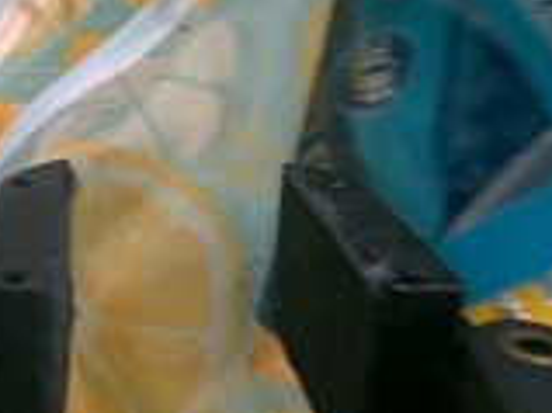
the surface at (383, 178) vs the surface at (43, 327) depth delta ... 5.9 cm
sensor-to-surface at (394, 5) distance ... 13.3 cm
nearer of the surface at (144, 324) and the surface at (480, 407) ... The surface at (480, 407)
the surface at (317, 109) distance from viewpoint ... 13.3 cm
